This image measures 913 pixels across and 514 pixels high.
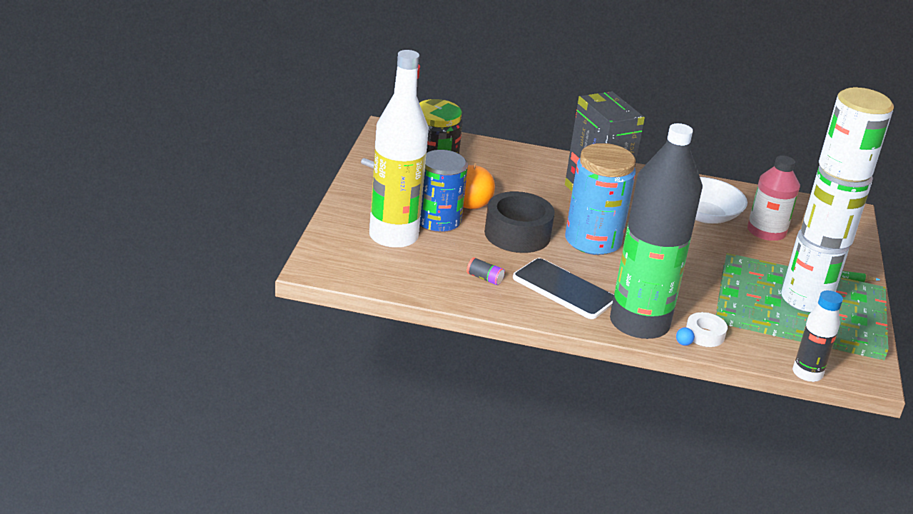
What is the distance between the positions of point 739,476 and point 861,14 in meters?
2.712

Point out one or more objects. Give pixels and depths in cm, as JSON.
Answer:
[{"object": "jar", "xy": [600, 198], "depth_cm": 192.7}, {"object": "can", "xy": [834, 211], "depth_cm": 177.9}]

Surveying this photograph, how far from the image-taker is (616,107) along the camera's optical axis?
6.725 ft

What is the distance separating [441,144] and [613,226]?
0.346m

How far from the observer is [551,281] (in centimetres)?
190.0

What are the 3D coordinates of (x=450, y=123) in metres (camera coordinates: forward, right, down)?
(2.119, -0.010, -0.219)

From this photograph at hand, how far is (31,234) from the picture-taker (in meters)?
3.009

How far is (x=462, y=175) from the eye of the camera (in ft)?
6.415

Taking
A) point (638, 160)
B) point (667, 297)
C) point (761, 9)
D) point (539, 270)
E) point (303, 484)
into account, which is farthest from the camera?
point (761, 9)

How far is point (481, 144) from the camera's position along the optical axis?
2255 mm

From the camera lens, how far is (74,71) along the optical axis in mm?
3732

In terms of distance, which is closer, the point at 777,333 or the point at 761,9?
the point at 777,333

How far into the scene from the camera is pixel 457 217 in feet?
6.548

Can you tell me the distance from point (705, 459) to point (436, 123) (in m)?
0.939

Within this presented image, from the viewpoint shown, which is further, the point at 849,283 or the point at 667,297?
the point at 849,283

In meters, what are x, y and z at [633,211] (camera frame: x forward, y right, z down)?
(1.744, 0.240, -0.061)

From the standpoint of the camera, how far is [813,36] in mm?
4499

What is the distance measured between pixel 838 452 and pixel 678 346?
0.982 meters
